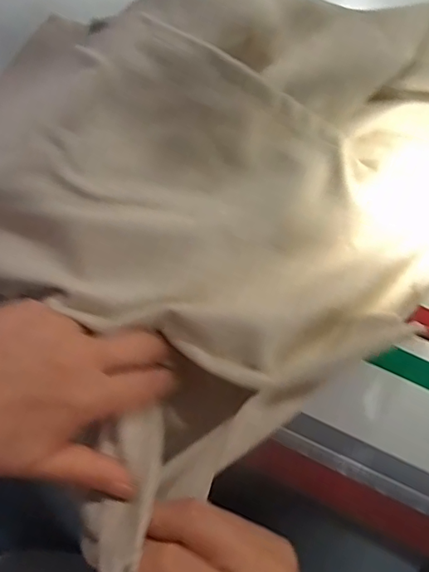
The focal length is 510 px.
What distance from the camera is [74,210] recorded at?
0.295 m

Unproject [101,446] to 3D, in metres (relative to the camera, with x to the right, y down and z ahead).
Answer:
(-0.060, 0.084, 0.285)

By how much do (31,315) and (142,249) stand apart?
0.239 feet

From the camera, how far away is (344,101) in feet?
1.069

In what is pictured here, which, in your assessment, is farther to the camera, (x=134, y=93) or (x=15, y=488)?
(x=15, y=488)

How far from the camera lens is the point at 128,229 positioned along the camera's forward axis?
0.984 feet

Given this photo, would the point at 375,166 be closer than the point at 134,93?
No

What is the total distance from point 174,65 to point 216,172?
0.066 metres

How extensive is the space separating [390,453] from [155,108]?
25.4 cm

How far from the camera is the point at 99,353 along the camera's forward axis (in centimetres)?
27.4

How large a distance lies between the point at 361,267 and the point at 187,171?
12.5 cm

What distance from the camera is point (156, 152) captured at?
0.298 meters

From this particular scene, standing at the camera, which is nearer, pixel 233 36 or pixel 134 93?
pixel 134 93

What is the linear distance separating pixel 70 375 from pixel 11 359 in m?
0.029

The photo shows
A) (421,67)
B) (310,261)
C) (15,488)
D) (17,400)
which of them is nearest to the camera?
(17,400)

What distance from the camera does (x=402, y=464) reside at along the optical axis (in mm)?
325

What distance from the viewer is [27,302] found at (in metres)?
0.269

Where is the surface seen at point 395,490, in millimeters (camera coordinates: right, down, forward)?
(111, 123, 321)

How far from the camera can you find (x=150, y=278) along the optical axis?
30.5cm

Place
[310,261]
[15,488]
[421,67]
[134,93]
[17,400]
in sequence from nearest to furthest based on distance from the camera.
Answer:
[17,400], [134,93], [310,261], [421,67], [15,488]

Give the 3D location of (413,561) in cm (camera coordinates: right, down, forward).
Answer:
(18.0, 24.6, 48.0)

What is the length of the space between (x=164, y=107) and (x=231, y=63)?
0.154ft

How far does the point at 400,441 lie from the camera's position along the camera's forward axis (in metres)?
0.326
